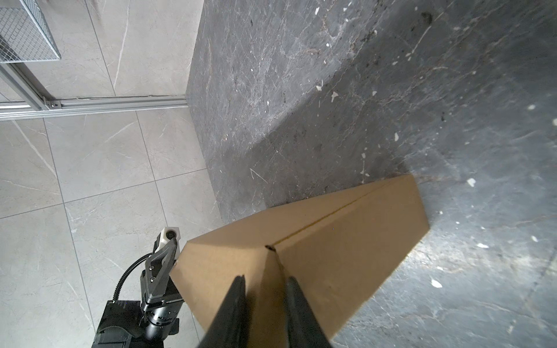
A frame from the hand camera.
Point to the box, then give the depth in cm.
(347, 246), 12 centimeters
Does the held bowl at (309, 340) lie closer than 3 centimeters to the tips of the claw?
I can't tell, because I don't see any held bowl.
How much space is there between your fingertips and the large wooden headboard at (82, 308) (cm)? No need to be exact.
I don't see the large wooden headboard anywhere in the frame.
